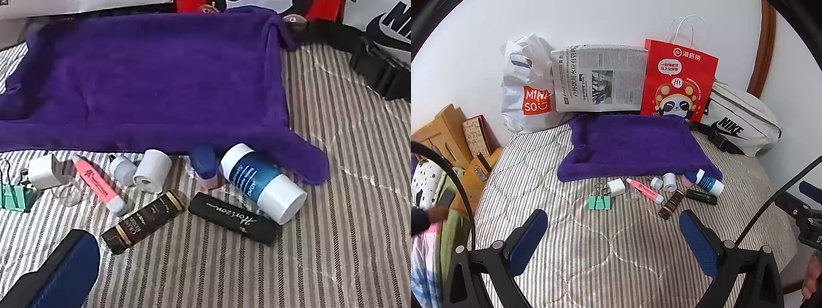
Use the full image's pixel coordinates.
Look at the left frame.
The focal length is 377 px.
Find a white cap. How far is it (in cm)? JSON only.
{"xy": [288, 201], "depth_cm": 30.0}
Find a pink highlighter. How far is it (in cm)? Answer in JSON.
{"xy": [98, 184], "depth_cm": 32.9}
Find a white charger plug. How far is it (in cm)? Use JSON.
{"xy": [43, 171], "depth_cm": 32.3}
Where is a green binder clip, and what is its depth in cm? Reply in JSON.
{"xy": [11, 195], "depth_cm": 31.0}
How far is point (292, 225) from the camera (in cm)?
32.0
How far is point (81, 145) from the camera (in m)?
0.36
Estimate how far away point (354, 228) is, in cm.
31.7
